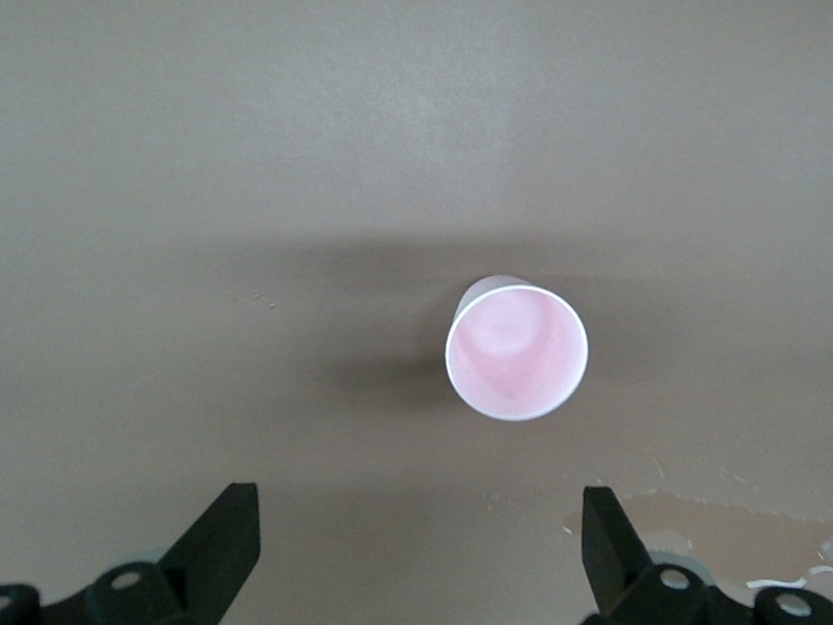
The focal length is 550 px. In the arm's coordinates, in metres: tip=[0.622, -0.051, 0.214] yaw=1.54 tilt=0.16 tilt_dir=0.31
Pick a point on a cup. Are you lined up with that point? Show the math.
Cup: pixel (517, 342)
Where the gripper would land: (425, 311)
Offset right in the image ≈ 0.062 m
Offset up in the image ≈ -0.022 m
Image right, in the arm's axes = (cos(yaw), sin(yaw)) = (cos(1.54), sin(1.54)) = (0.031, 1.000)
Image up, in the arm's axes = (-sin(yaw), cos(yaw)) = (-1.000, 0.031)
Move = offset right * image right + offset up * image up = 0.062 * (0.031, 1.000) + (-0.022) * (-1.000, 0.031) = (0.024, 0.061) m
New position = tip + move = (0.622, -0.051) + (0.024, 0.061) = (0.646, 0.010) m
Distance to move = sqrt(0.024^2 + 0.061^2) = 0.066 m
Lined up (within 0.02 m)? 0.066 >= 0.02, so no
